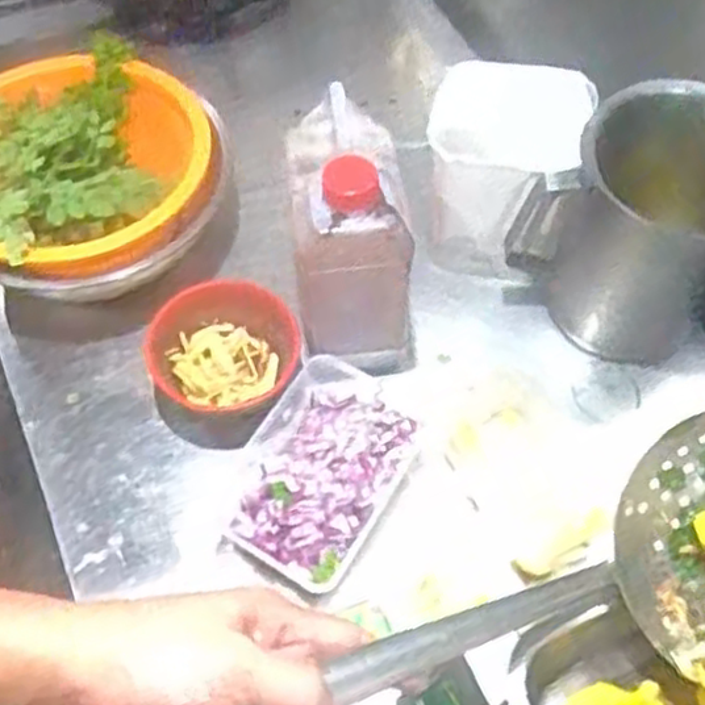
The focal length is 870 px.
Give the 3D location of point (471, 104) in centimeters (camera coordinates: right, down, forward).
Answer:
(9.8, -20.4, 71.2)

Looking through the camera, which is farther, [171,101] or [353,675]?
[171,101]

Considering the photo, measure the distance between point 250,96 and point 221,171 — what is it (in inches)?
11.70

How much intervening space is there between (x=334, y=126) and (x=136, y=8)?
445mm

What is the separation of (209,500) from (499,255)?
12.96 inches

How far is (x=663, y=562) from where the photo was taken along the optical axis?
0.503 metres

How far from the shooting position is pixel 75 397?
764mm

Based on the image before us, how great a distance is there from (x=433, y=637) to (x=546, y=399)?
39.4cm

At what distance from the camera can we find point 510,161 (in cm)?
69.4

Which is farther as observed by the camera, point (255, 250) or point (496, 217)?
point (255, 250)

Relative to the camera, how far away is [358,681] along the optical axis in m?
0.382

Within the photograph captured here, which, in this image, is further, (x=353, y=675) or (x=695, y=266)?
(x=695, y=266)

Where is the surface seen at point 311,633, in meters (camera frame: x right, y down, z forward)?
(-0.018, 0.125, 0.386)

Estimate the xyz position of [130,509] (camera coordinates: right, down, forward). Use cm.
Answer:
(-18.3, 13.0, 71.5)

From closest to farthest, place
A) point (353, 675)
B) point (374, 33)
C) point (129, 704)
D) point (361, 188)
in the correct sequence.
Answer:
point (129, 704) → point (353, 675) → point (361, 188) → point (374, 33)

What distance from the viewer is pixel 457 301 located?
815 mm

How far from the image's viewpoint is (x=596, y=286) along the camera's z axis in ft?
2.502

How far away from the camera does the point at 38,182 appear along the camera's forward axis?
79.1 centimetres

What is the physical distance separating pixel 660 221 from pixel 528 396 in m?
0.192

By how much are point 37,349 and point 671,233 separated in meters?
0.547

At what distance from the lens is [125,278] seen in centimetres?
75.8

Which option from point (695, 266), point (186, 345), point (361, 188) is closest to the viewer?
point (361, 188)

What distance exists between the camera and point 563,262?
2.498 ft
